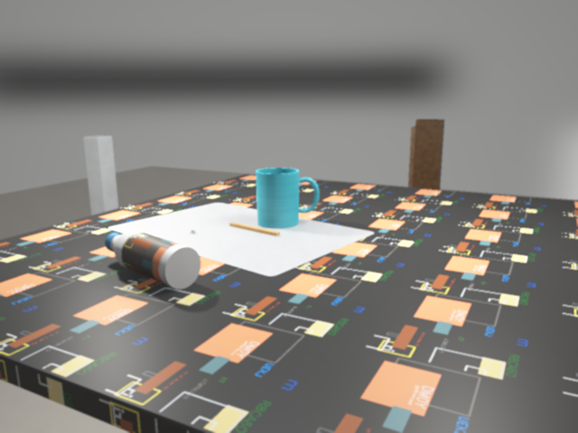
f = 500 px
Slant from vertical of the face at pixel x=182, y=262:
0°
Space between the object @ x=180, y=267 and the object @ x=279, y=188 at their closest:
10.4 inches
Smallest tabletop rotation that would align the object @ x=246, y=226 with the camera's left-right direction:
38°
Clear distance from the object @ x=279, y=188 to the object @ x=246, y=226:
1.0 inches
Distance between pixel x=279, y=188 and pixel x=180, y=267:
13.2 inches
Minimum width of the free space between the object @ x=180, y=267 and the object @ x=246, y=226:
9.1 inches
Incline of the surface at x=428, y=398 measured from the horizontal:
0°
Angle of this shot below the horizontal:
14°
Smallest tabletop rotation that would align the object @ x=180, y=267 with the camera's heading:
48°
